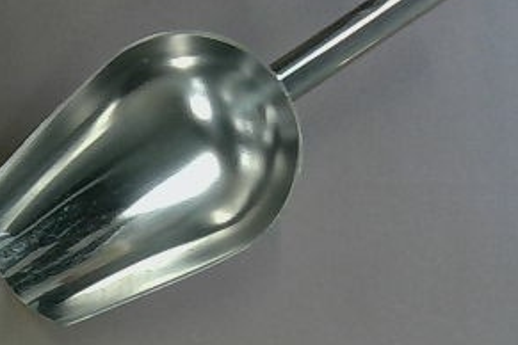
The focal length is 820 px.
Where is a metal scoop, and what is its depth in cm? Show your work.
Position in the image: (166, 162)
Edge pixels: (166, 34), (292, 181)
Apparent size = √((292 - 166)² + (181 - 34)²) = 194 px
Real size ≈ 8.2 cm
Depth = focal length · real size / apparent size = 820 · 8.2 / 194 = 34.7 cm
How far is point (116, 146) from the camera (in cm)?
35.7
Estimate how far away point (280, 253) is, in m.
0.394
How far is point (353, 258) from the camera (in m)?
0.398
